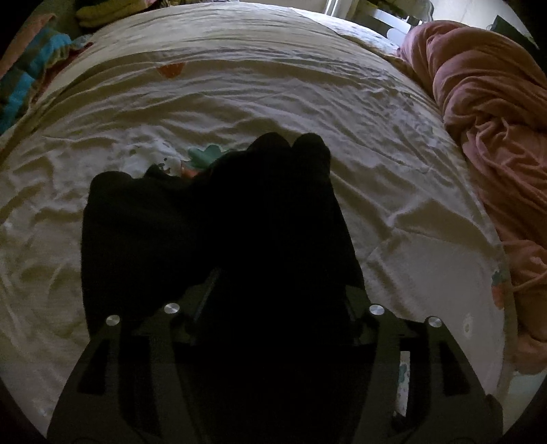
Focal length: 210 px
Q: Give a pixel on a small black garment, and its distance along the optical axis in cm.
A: (212, 218), 15 centimeters
